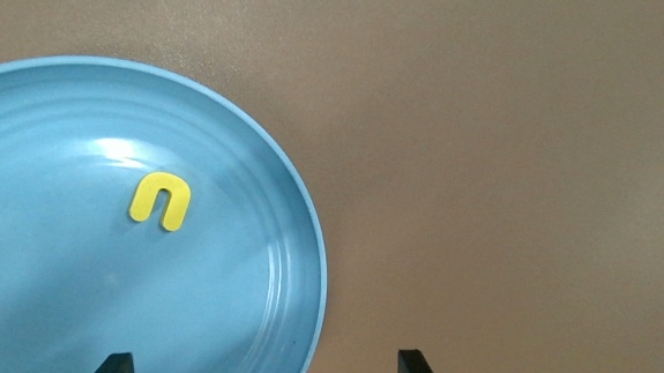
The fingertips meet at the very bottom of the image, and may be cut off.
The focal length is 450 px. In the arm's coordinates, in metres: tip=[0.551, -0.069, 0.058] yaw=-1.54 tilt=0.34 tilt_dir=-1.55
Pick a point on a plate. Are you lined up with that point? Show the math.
Plate: at (270, 296)
Going straight down, the gripper lands at: (234, 306)
Offset right in the image ≈ 0.018 m
Offset up in the image ≈ 0.003 m
Image right, in the arm's axes = (cos(yaw), sin(yaw)) = (cos(-1.54), sin(-1.54)) = (0.031, -1.000)
Image up, in the arm's axes = (-sin(yaw), cos(yaw)) = (1.000, 0.031)
Move = offset right × image right + offset up × image up = 0.018 × (0.031, -1.000) + 0.003 × (1.000, 0.031) = (0.004, -0.018) m
Target = tip + move = (0.551, -0.069) + (0.004, -0.018) = (0.555, -0.087) m
Length of the move = √(0.004² + (-0.018)²) = 0.018 m
Lined up (within 0.02 m)? 0.018 < 0.02, so yes
